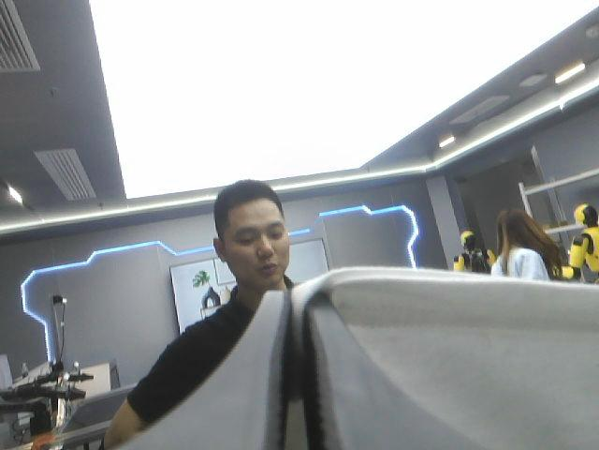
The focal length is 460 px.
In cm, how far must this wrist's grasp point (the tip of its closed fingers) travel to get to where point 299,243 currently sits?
605.5

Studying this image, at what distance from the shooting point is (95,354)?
5415 mm

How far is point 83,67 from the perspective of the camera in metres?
2.680

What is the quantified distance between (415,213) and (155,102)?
14.653ft

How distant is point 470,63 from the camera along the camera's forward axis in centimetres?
357.1

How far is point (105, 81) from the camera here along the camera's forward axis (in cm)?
274.7

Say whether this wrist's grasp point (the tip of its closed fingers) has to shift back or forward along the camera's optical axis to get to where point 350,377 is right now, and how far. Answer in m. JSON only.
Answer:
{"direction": "back", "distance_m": 0.042}

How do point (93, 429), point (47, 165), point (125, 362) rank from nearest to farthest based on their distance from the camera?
point (93, 429) < point (47, 165) < point (125, 362)

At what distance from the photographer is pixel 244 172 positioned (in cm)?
504.4

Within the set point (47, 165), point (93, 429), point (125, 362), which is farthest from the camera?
point (125, 362)

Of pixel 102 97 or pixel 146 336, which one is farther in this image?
pixel 146 336

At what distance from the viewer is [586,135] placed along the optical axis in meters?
4.886

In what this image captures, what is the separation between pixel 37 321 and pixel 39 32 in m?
3.978

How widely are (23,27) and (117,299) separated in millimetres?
4038

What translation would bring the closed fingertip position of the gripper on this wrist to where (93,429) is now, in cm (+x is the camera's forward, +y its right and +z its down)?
(217.4, -99.5, 108.7)

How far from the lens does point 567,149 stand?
5.075 m

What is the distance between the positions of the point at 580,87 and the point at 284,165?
3032 millimetres

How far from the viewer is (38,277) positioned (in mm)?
5439

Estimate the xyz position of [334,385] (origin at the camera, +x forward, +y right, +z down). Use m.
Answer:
(0.075, 0.006, 0.030)

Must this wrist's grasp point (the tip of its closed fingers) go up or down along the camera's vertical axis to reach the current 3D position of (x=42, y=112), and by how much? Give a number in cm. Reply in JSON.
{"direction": "up", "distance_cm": 62.1}

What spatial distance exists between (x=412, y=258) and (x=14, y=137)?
194.15 inches

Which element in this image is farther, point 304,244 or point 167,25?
point 304,244

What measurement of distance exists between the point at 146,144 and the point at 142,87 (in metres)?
0.948

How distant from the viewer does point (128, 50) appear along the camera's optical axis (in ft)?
8.213

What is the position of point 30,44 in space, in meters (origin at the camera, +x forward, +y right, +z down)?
(2.381, -1.351, -0.801)

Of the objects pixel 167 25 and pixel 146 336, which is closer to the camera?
pixel 167 25

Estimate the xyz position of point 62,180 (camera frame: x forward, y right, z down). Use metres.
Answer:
(4.322, -2.163, -0.199)
